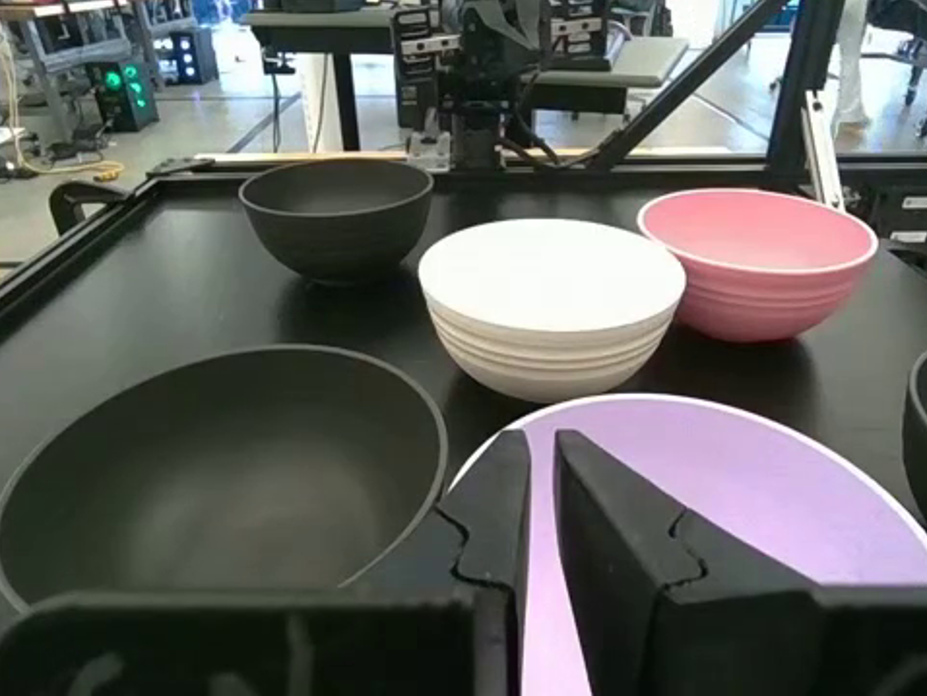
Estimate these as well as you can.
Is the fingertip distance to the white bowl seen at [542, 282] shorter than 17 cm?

no

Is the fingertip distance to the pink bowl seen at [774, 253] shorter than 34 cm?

no

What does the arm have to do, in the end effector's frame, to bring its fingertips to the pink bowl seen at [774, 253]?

20.7 cm right, then 3.4 cm down, then 37.2 cm forward

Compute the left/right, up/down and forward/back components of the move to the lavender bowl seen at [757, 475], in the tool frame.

9.8 cm right, then 7.5 cm down, then 12.0 cm forward

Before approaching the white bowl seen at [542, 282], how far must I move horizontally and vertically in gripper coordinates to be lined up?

2.8 cm right, then 4.5 cm down

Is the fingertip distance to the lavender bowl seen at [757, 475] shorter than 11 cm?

no

